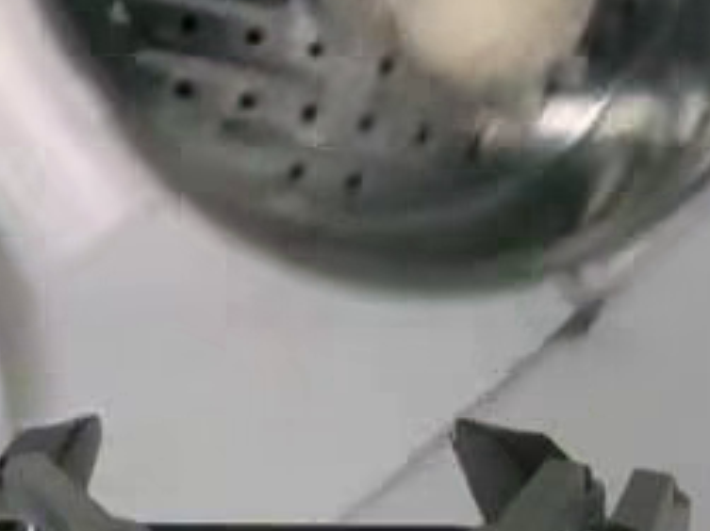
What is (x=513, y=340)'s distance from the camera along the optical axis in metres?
0.559

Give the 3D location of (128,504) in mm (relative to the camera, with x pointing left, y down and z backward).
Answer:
(117, 122, -470)

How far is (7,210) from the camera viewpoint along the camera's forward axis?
1.389 feet

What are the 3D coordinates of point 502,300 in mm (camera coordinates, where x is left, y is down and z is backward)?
(-83, 20, -553)

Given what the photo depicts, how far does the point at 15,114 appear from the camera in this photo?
413 millimetres

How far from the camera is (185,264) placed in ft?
1.531

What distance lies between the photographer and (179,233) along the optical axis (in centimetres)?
46.3

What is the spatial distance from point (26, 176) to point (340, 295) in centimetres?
17.9

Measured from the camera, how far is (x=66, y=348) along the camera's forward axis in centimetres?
44.5

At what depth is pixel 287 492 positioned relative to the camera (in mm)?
511

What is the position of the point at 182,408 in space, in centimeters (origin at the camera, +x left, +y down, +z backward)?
(9.0, 7.4, -47.7)

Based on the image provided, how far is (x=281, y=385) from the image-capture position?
1.641 ft

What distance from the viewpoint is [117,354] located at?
45.7cm
